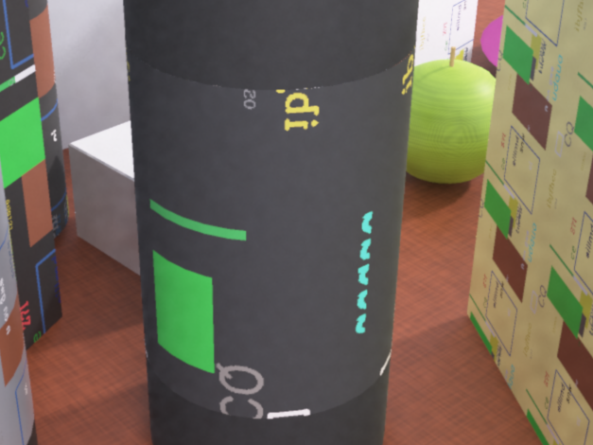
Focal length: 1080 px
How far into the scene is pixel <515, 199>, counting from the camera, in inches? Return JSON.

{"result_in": 15.9}

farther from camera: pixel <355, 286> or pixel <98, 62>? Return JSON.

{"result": "pixel <98, 62>"}

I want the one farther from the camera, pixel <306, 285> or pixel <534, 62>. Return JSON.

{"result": "pixel <534, 62>"}

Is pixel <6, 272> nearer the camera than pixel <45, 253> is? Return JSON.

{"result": true}

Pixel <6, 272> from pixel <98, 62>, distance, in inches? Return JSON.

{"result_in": 11.9}

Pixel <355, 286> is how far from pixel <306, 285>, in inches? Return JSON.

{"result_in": 0.7}

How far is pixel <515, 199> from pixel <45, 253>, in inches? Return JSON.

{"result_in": 7.4}

